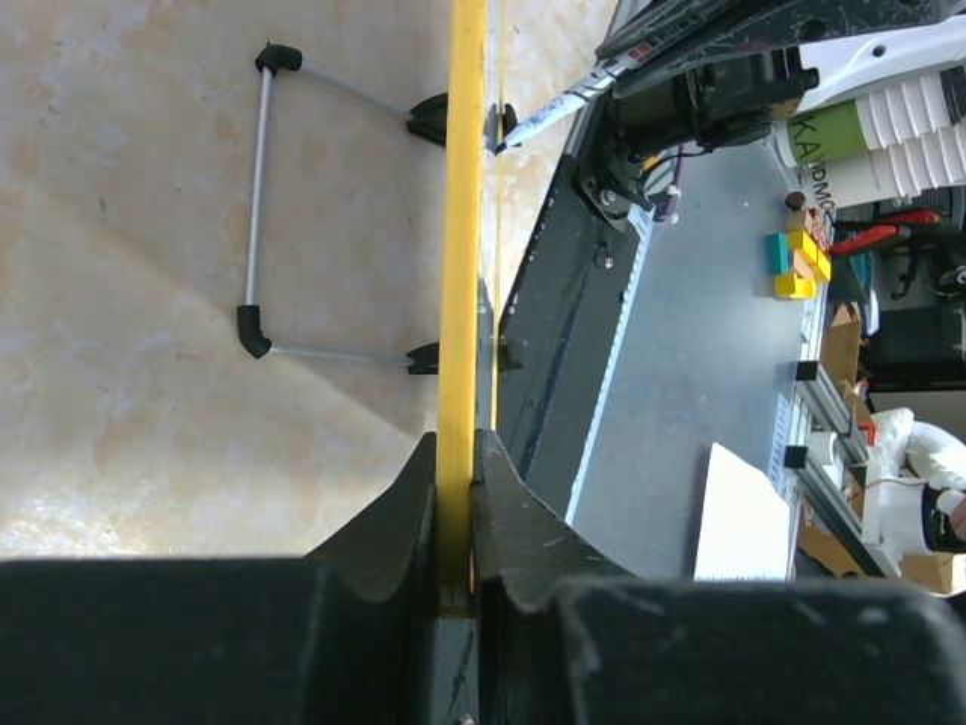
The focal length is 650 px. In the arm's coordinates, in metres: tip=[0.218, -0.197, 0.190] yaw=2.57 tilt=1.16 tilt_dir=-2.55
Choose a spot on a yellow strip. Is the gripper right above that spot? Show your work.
Yellow strip: at (462, 222)
Where the gripper would land: (173, 448)
Offset right in the image ≈ -0.025 m, ignoring height (the point only appears right of the landing spot because of the viewpoint)
Offset up in the image ≈ 0.040 m
Image right, in the arm's axes = (cos(yaw), sin(yaw)) = (cos(2.57), sin(2.57)) = (-0.841, 0.541)
Image up, in the arm's axes = (-sin(yaw), cos(yaw)) = (-0.541, -0.841)
Move = offset right × image right + offset up × image up = -0.025 × (-0.841, 0.541) + 0.040 × (-0.541, -0.841) = (-0.001, -0.047) m
Goal = tip + move = (0.218, -0.197) + (-0.001, -0.047) = (0.217, -0.244) m
Length of the move = √((-0.001)² + (-0.047)²) = 0.047 m
Lined up (within 0.02 m)? 0.047 ≥ 0.02, so no
